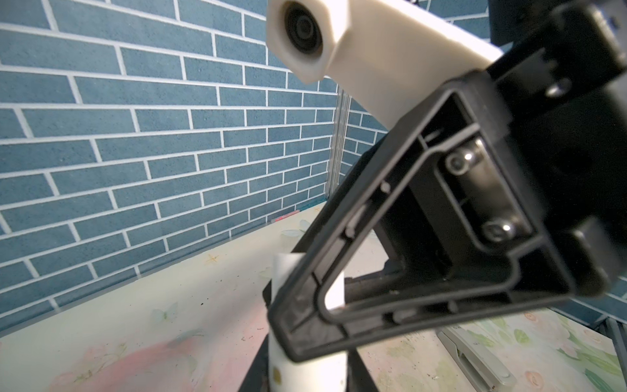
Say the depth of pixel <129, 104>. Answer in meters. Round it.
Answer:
Around 0.37 m
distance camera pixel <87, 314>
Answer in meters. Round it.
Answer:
Around 0.37 m
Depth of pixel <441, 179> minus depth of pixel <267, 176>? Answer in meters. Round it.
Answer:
Around -0.57 m
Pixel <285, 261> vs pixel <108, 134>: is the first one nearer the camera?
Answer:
Yes
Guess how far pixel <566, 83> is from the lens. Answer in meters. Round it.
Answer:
Around 0.06 m
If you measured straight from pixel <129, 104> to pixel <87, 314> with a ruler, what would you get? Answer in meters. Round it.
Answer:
Around 0.34 m
